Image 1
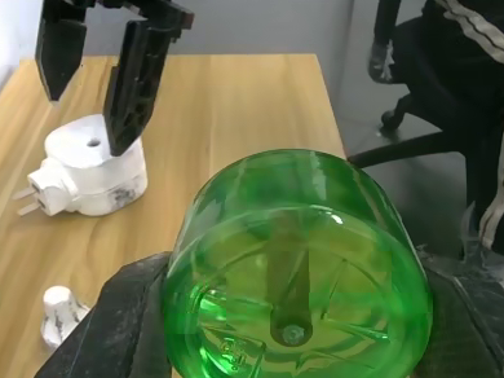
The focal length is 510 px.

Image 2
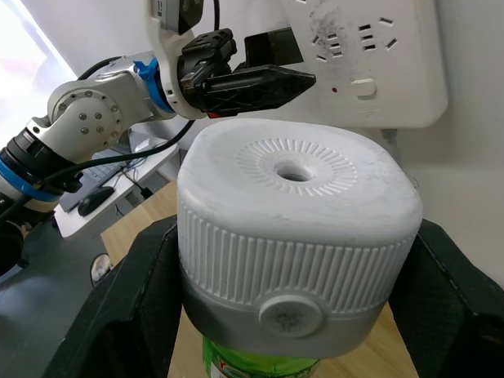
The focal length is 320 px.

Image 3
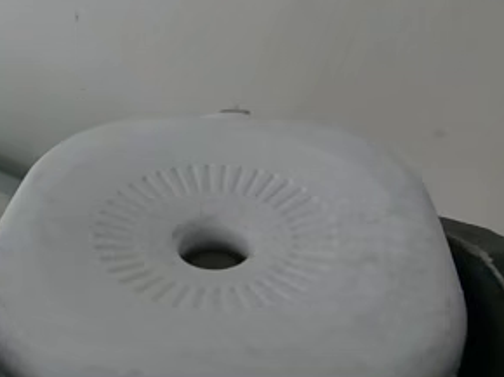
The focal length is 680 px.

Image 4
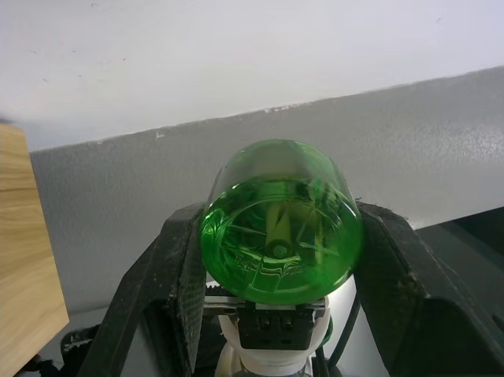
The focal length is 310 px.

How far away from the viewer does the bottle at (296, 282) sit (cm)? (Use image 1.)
7.9 centimetres
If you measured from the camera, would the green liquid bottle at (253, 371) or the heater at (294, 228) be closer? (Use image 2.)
The heater
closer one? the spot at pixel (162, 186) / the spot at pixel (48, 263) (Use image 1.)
The spot at pixel (48, 263)
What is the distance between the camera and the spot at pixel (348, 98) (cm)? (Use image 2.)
26.5 centimetres
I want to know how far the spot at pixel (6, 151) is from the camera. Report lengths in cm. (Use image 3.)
24.0 centimetres
